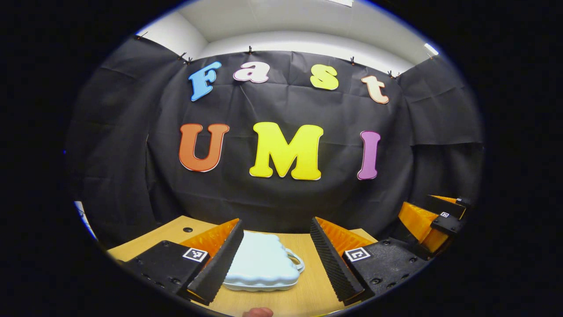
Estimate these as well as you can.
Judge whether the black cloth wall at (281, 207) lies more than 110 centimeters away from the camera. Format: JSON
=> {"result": false}
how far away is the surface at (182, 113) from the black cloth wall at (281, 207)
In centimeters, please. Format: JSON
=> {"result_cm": 83.6}
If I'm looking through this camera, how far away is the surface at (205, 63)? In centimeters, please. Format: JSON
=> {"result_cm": 66.7}
